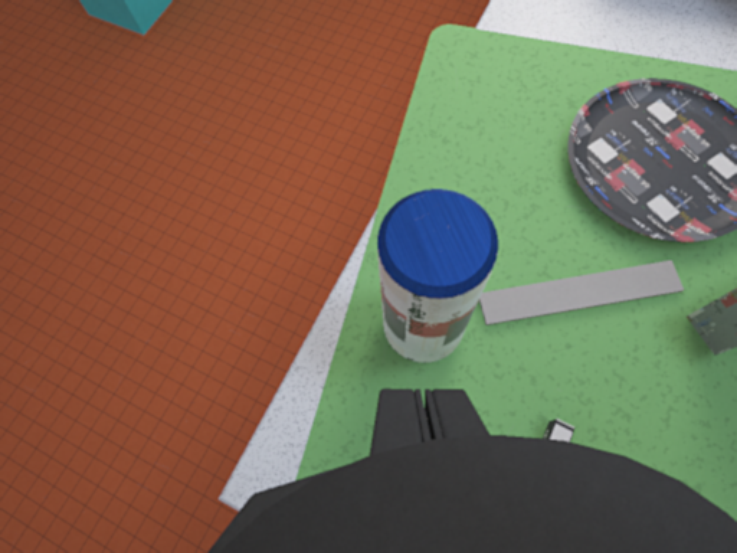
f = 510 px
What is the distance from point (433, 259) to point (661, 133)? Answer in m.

Roughly 0.28 metres

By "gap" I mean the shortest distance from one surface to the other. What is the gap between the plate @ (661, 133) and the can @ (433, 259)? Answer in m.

Roughly 0.12 metres

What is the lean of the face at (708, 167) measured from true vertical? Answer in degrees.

Roughly 90 deg

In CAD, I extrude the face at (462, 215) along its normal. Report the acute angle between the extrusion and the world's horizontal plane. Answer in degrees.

Roughly 90 deg

